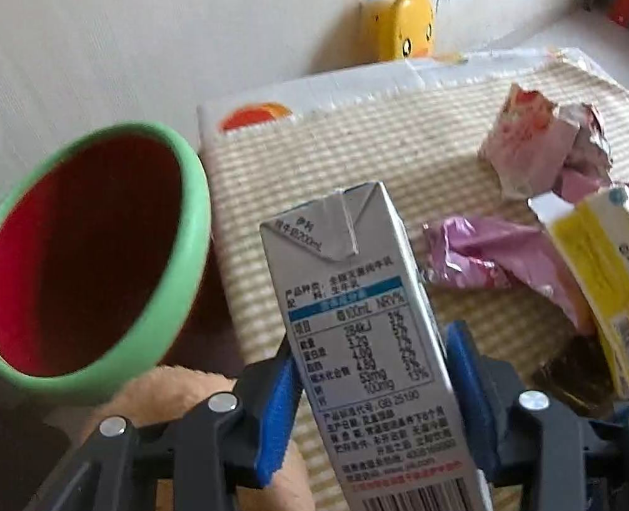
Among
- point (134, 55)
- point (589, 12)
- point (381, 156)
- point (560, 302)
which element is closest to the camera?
point (560, 302)

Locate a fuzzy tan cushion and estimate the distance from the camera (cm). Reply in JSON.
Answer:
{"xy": [183, 396], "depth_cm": 16.4}

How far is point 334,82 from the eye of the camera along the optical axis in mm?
370

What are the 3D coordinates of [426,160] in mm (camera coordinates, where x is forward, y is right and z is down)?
(310, 94, -81)

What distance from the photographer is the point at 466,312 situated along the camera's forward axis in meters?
0.240

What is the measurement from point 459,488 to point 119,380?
0.676ft

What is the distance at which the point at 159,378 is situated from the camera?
0.174 m

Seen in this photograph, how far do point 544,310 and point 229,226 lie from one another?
23.7 centimetres

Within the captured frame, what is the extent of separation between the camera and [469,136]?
32.2 cm

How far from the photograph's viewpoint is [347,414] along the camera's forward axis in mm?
97

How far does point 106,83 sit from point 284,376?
47.2 cm

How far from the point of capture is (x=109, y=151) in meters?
0.328

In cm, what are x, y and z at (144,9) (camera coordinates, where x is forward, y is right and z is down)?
(37.1, -22.4, -29.1)

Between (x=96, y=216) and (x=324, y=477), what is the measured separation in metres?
0.346

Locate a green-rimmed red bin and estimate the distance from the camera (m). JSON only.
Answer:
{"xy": [89, 259], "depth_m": 0.405}

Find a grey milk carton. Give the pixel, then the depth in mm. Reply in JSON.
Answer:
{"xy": [371, 340], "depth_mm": 98}

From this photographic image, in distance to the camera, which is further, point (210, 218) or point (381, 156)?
point (381, 156)

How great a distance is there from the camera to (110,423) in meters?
0.076

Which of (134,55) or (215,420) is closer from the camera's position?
(215,420)

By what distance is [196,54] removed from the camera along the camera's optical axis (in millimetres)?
472

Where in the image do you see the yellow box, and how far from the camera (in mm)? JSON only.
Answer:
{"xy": [614, 290], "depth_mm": 171}

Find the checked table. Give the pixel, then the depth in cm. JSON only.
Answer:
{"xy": [333, 152], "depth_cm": 31.7}

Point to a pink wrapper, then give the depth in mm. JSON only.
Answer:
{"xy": [483, 252], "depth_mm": 241}
